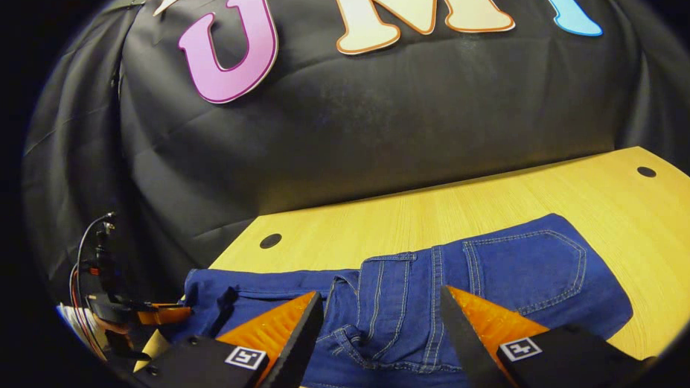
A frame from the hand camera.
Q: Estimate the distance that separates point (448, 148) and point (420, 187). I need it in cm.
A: 11.7
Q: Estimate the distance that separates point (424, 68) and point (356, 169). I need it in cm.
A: 27.5
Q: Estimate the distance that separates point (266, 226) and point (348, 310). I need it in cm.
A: 42.6
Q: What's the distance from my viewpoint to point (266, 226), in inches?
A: 23.6
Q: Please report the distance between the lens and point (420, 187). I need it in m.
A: 0.500
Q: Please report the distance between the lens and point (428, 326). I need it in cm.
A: 17.3
